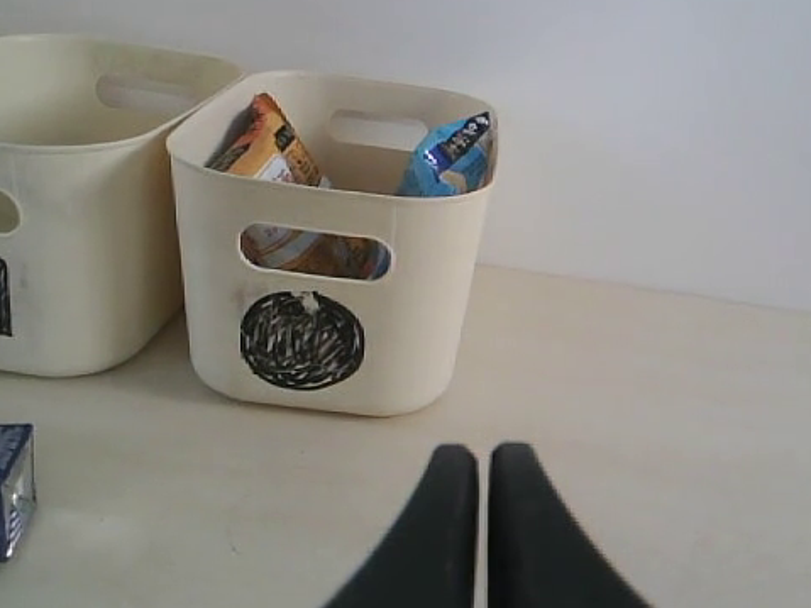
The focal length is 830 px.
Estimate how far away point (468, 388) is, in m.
0.53
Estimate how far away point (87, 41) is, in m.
0.63
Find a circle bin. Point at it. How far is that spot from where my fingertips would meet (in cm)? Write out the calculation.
Where the fingertips would meet: pixel (490, 499), depth: about 12.0 cm
Circle bin: pixel (383, 359), depth: about 46.3 cm
Forward = object depth - fingertip depth = 46.3 - 12.0 = 34.3 cm
Right of the fingertips: about -6.1 cm
Down from the fingertips: about 1.4 cm
Total distance = sqrt(forward^2 + right^2 + down^2) = sqrt(34.3^2 + (-6.1)^2 + 1.4^2) = 34.9 cm
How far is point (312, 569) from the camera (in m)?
0.38
